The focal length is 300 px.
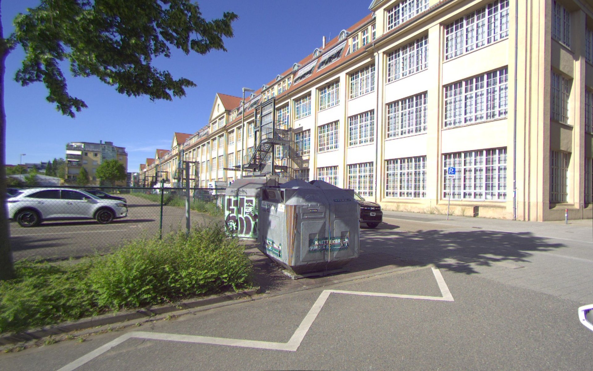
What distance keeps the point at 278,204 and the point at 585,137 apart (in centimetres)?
3033

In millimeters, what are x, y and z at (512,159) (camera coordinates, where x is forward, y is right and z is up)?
(19601, 13776, 1780)

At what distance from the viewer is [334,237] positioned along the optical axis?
5372 mm

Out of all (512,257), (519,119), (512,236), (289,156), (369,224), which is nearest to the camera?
(512,257)

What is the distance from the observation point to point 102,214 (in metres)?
14.0

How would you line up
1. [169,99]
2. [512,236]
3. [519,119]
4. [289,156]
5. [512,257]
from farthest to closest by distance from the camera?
[289,156]
[519,119]
[512,236]
[512,257]
[169,99]

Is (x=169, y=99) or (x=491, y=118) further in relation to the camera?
(x=491, y=118)

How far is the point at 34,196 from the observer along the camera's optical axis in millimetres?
12974

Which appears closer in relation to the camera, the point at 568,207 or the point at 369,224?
the point at 369,224

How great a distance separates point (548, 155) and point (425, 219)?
444 inches

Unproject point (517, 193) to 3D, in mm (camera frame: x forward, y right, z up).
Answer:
(19334, 13899, -337)

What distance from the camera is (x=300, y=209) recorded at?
16.2 ft

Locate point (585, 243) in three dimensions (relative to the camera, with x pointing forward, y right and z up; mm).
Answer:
(9934, 9372, -1745)

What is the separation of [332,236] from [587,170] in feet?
101

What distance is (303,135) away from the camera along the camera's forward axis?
142 ft

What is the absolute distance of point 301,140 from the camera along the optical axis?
43.6 m

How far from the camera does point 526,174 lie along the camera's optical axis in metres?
19.4

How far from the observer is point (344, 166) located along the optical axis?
34.8 meters

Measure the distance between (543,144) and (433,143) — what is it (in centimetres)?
704

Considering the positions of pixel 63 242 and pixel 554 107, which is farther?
pixel 554 107

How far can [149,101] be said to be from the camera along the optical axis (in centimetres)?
447

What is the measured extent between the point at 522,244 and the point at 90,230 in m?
14.9

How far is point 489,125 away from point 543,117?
2.92 metres
